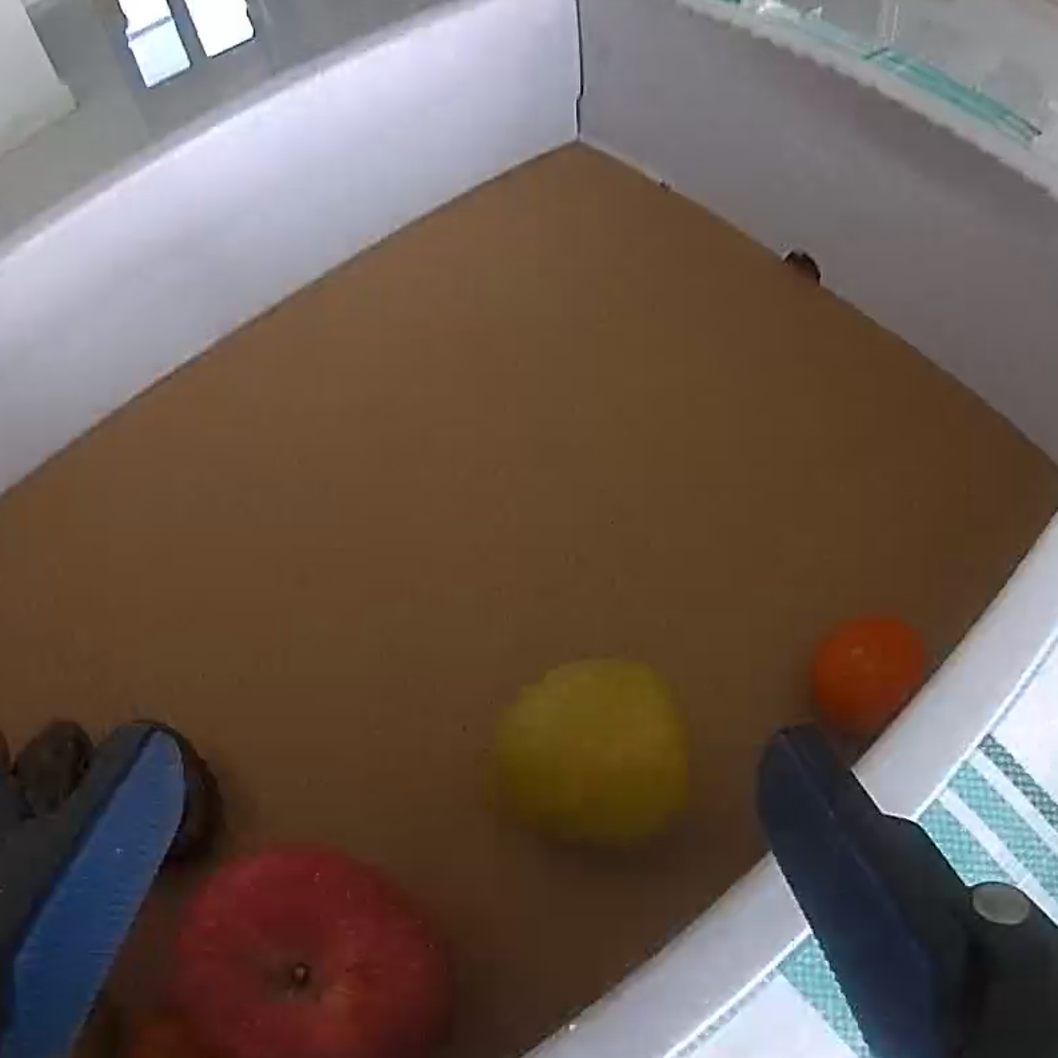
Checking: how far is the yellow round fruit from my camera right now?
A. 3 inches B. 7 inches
B. 7 inches
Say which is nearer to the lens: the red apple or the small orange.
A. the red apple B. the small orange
A. the red apple
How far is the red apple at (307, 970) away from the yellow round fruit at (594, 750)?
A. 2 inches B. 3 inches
B. 3 inches
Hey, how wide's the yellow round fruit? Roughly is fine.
2 inches.
